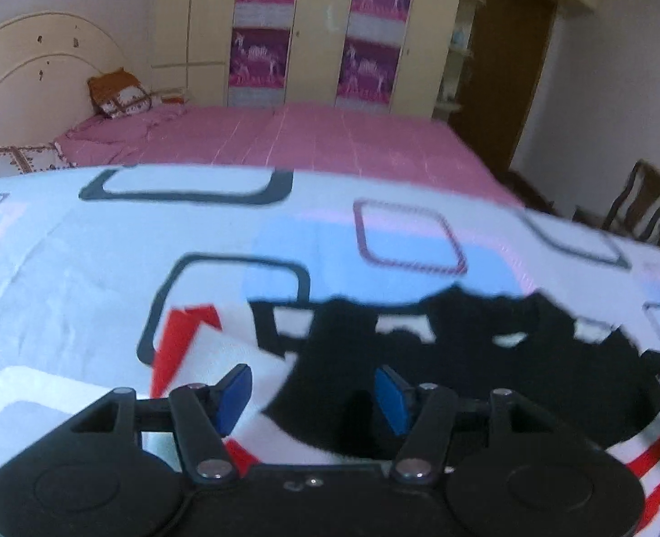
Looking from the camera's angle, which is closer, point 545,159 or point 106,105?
point 106,105

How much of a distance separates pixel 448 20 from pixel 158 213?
2.514 metres

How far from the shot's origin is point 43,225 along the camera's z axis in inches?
10.08

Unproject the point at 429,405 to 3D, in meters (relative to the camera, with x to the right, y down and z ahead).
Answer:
(0.029, 0.038, 0.088)

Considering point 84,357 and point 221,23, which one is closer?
point 84,357

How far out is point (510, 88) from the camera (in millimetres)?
2524

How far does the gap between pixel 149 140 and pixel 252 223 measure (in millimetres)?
1227

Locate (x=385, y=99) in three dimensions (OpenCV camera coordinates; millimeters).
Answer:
(405, -1226, 2206)

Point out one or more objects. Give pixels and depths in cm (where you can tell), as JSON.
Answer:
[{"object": "patterned bed sheet", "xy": [96, 265], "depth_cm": 23.1}, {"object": "wooden chair", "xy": [641, 206]}, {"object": "pink bedspread", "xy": [277, 137], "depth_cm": 118.8}]

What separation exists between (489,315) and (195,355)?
0.217 metres

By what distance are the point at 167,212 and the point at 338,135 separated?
3.631 ft

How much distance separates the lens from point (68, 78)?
3.187 feet

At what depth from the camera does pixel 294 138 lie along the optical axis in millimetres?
1194

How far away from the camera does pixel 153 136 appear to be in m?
1.237

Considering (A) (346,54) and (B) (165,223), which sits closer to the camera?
(B) (165,223)

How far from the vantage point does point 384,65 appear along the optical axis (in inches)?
80.49

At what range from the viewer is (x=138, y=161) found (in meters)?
1.014

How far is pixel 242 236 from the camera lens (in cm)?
28.8
